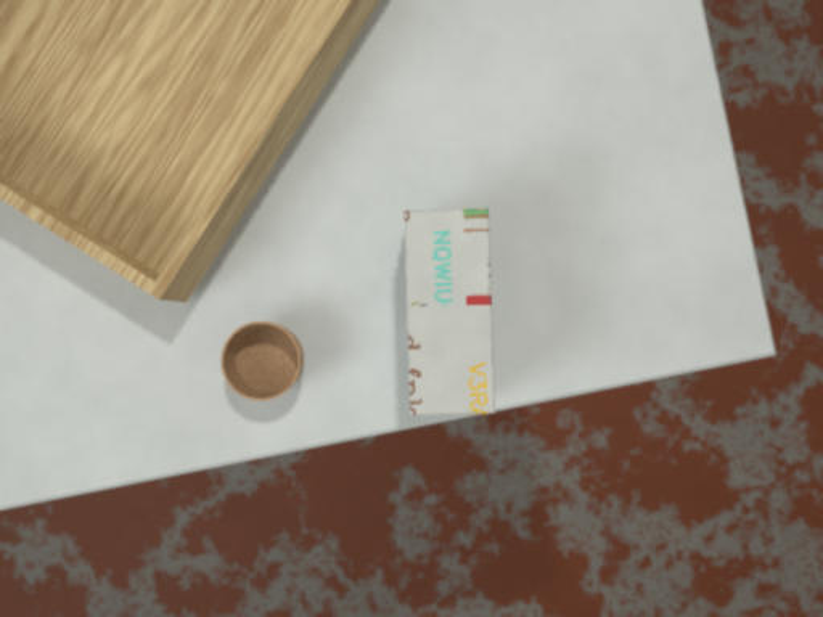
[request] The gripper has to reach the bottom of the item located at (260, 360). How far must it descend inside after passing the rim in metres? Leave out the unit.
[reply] 0.02
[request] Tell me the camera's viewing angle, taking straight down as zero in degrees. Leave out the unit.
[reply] 1
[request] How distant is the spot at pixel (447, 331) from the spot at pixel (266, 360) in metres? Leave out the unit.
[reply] 0.11
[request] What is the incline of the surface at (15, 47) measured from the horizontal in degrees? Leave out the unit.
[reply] 0
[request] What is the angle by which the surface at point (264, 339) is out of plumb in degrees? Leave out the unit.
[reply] 90
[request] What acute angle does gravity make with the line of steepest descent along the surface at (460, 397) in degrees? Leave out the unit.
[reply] 90
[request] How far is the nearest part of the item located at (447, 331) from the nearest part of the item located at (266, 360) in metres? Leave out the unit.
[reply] 0.06
